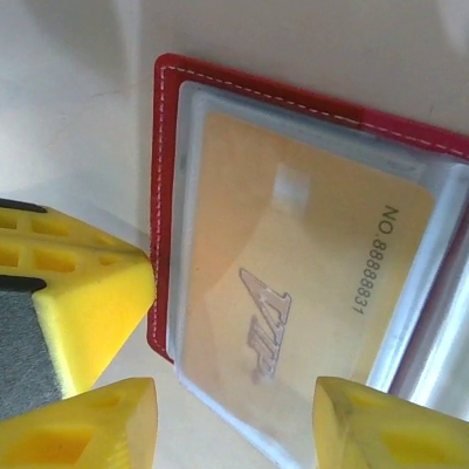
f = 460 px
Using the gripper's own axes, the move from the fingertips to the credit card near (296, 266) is 1 cm to the right, 2 cm up and 2 cm forward.
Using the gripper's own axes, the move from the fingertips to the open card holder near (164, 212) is 2 cm to the left, 2 cm up and 6 cm forward.
